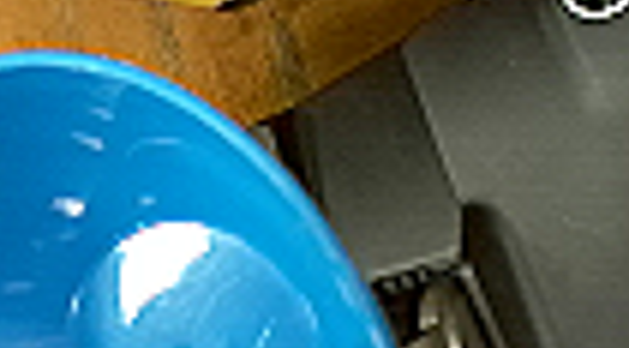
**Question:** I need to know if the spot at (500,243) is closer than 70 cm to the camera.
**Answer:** Yes.

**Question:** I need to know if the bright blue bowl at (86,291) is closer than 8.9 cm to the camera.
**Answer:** No.

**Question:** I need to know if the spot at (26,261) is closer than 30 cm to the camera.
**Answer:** Yes.

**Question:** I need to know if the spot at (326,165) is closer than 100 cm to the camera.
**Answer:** Yes.

